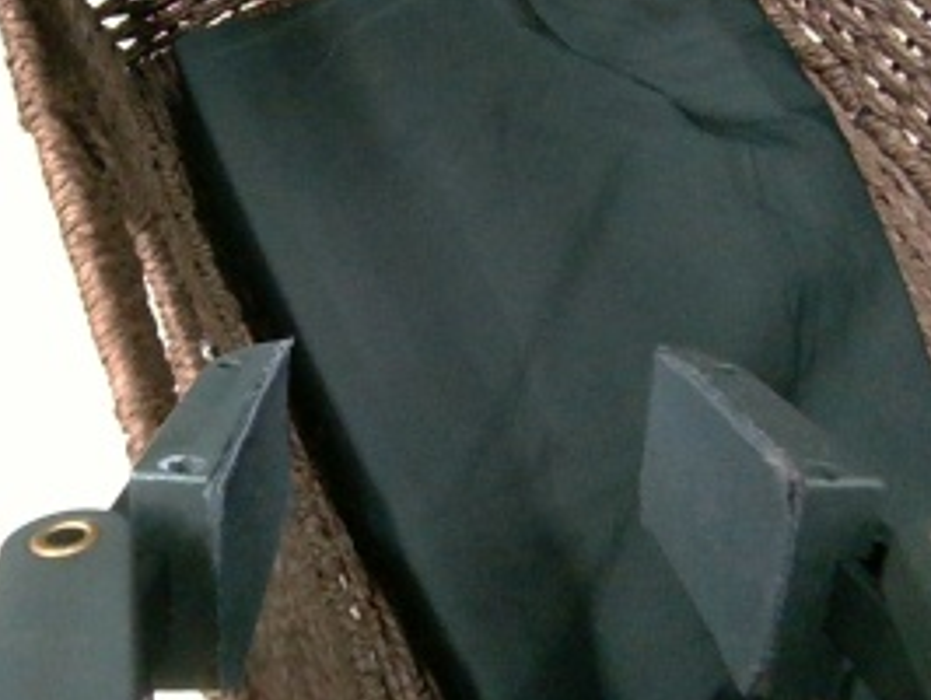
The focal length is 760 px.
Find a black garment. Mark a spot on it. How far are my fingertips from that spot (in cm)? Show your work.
Where the fingertips would meet: at (451, 387), depth ~ 11.2 cm
Black garment: at (530, 173), depth ~ 23.0 cm
Ahead = object depth - fingertip depth = 23.0 - 11.2 = 11.8 cm
Right of the fingertips ~ 3.3 cm
Down from the fingertips ~ -5.8 cm
Straight-line distance = sqrt(ahead**2 + right**2 + down**2) = sqrt(11.8**2 + 3.3**2 + (-5.8)**2) = 13.6 cm
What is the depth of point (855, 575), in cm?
6.8
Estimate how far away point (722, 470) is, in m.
0.083
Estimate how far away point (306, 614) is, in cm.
18.8
